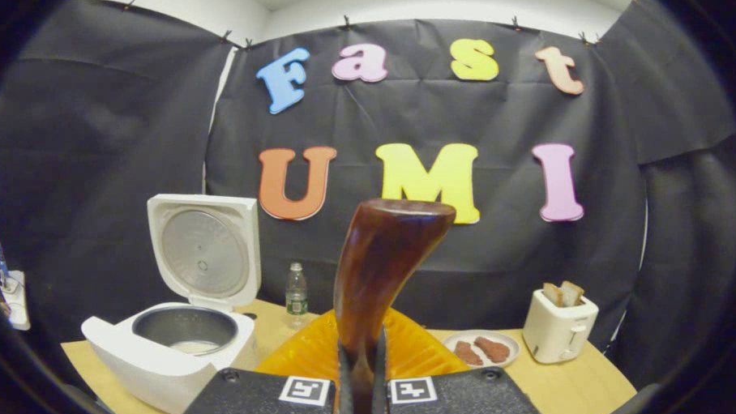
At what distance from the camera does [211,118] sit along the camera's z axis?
3.273 feet

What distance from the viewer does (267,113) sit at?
1.027 meters

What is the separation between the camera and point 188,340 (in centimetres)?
34.8

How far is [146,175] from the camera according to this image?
0.737m

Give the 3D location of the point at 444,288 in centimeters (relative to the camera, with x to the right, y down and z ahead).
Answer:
(25.4, 30.3, 79.6)

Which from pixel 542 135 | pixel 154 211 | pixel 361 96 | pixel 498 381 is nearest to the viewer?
pixel 498 381

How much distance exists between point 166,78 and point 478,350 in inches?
63.99

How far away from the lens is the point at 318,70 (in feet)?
3.339

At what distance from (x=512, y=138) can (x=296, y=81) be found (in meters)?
0.953

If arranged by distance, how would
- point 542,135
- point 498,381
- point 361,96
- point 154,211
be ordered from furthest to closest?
point 361,96 > point 542,135 > point 154,211 > point 498,381

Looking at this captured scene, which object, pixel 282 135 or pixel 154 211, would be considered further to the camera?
pixel 282 135

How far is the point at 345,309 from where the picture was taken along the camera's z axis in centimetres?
9.0

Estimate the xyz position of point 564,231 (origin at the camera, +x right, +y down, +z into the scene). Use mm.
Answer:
(696, 99, 718)

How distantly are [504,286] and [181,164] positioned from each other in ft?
4.303

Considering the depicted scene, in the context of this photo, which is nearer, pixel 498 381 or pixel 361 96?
pixel 498 381

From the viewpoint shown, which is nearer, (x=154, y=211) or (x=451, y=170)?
(x=154, y=211)

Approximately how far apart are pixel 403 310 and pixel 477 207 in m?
0.466

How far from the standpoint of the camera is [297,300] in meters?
0.659

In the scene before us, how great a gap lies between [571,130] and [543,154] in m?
0.215

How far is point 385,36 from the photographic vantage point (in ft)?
3.250

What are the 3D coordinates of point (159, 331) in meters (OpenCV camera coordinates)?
(-0.385, 0.267, 0.305)

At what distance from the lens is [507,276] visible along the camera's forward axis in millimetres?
753

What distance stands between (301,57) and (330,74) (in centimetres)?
22.0
